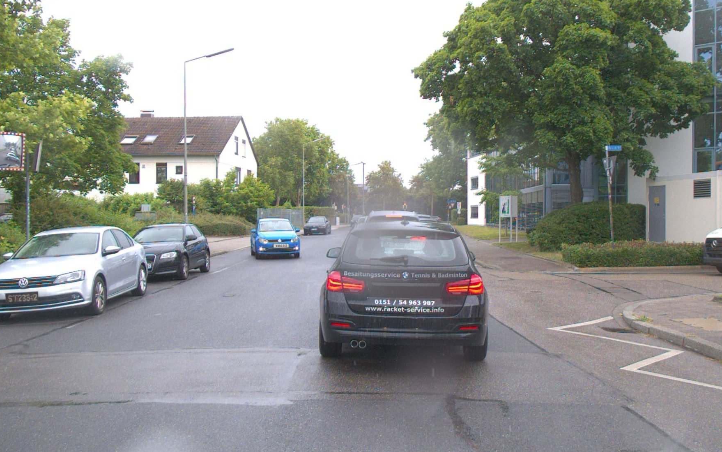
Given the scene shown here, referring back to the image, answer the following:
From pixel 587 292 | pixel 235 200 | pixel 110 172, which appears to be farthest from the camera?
pixel 235 200

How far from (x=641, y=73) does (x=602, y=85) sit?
468 cm

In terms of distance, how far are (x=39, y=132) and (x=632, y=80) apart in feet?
68.1

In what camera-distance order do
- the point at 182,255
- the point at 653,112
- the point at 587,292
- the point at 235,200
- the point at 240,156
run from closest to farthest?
the point at 587,292 → the point at 182,255 → the point at 653,112 → the point at 235,200 → the point at 240,156

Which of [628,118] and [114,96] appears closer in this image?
[628,118]

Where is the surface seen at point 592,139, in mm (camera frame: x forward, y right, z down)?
(23670, 8324, -2948)

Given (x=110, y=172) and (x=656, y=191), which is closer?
(x=656, y=191)

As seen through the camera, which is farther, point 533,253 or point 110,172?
point 110,172

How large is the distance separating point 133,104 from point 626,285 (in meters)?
21.4

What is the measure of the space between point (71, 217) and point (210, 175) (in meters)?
32.0

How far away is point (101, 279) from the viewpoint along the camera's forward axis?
11098mm

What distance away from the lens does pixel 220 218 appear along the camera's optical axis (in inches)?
1812

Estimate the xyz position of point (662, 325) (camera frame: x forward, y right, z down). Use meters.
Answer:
(9.62, 4.39, 1.38)

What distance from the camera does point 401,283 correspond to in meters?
6.25

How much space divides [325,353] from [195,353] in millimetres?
2093

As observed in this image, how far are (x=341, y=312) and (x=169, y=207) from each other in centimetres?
4455

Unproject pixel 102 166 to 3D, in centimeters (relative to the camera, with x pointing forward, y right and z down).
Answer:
(2775, -1076, -237)

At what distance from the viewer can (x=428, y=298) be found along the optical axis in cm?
632

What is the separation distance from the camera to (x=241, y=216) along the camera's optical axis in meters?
52.7

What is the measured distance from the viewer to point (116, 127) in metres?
27.8

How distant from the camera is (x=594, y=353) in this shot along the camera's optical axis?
7718 millimetres

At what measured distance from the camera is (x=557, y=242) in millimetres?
26865

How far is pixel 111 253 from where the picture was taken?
11730 millimetres
